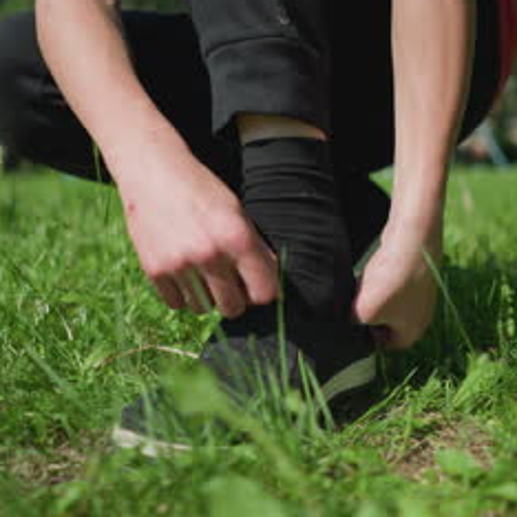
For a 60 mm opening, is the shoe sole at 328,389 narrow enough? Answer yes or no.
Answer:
no
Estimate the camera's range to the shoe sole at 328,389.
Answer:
826 mm
